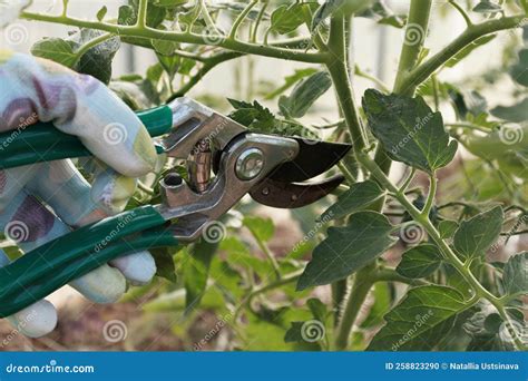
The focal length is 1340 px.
Could you estimate how far the curved cutting blade near (293,192) is from the camera? Measure in centimeters.
=> 74.4
How long is the curved cutting blade near (293,192) in reality? Measure in centimeters.
=> 5.1
How far away from the viewer does the young leaf near (348,248) sit? Measure in centimeters.
=> 71.2
Report the depth value at the green stem near (183,38). Measure in centimeters.
=> 72.2
Give me the width of the curved cutting blade near (293,192), please. Measure in centimeters.
=> 1.4
How wide should I open the fingers to get around the pivot screw near (250,164)? Measure in centimeters.
=> 1.8
What depth would a depth sensor at the camera report for the pivot screw near (250,164)? Measure in centimeters.
=> 70.4
